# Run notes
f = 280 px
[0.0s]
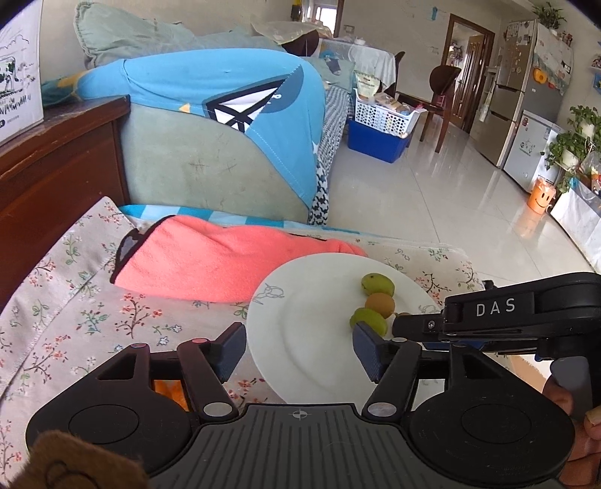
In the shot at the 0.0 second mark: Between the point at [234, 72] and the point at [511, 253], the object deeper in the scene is the point at [511, 253].
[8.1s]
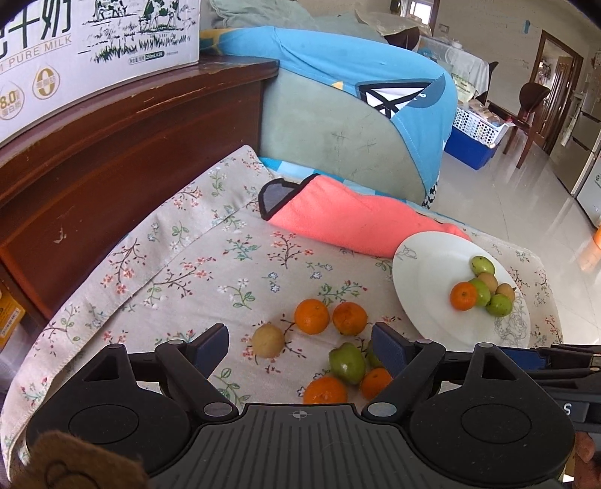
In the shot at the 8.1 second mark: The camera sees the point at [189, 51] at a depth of 28.1 cm.
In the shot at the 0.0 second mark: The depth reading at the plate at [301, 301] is 28.0 cm.
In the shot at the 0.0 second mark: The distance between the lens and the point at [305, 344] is 24.4 cm.
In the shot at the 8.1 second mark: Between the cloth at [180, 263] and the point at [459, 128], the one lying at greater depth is the point at [459, 128].
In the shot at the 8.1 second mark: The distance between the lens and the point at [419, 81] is 32.0 cm.
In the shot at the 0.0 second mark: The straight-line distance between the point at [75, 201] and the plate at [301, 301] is 33.0 cm.
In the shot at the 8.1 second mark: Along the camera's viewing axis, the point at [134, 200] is 26.5 cm out.
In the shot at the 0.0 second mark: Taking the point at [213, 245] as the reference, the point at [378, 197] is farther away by 94.8 cm.
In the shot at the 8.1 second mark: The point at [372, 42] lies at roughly 32.3 cm from the camera.
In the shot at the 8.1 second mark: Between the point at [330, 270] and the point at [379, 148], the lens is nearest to the point at [330, 270].
